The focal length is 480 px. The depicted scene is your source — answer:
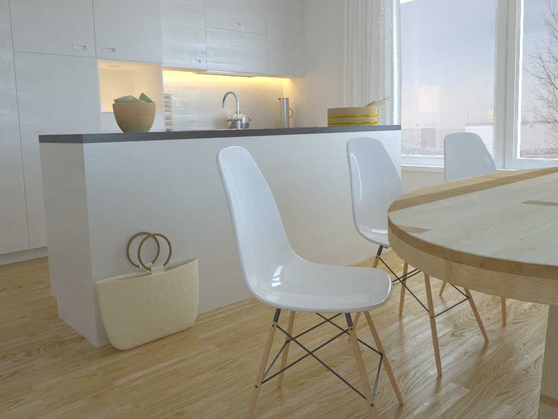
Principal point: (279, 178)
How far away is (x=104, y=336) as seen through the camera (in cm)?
217

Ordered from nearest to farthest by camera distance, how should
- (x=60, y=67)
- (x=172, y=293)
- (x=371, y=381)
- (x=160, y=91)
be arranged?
1. (x=371, y=381)
2. (x=172, y=293)
3. (x=60, y=67)
4. (x=160, y=91)

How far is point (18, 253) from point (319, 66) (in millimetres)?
3622

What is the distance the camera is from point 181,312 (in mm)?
2277

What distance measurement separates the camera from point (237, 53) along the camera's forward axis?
16.6 ft

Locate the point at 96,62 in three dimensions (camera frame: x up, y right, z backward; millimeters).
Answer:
(933, -1465, -3866)

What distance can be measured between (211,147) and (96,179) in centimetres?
62

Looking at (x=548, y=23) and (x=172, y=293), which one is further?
(x=548, y=23)

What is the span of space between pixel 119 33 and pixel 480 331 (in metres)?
3.43

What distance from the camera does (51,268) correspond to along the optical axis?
254 cm

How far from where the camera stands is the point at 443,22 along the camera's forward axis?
4518mm

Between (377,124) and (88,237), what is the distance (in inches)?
136

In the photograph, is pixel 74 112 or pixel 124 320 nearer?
pixel 124 320

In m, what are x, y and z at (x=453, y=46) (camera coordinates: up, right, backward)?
(1.22, 1.62, -4.47)

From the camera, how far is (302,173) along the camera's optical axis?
2973mm

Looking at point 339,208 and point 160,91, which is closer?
point 339,208

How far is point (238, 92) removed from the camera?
559cm

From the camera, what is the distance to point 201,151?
2.46m

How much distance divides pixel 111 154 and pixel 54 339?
916mm

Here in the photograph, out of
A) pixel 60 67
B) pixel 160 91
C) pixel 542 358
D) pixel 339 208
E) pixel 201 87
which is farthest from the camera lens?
pixel 201 87

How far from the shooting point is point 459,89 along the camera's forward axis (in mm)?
4468

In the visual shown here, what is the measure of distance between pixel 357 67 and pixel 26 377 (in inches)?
164

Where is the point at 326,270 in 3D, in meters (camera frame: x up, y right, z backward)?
(-0.31, 0.16, -1.65)
